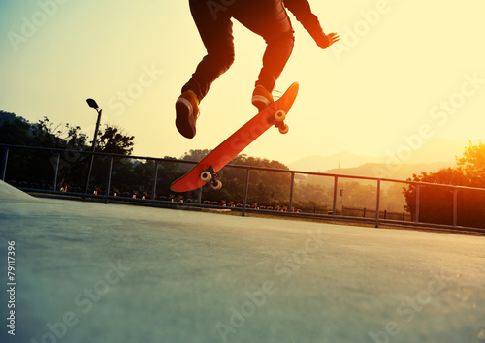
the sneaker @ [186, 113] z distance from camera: 1.9 meters
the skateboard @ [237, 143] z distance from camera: 2.2 meters
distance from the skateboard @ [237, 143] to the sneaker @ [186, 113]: 0.4 meters
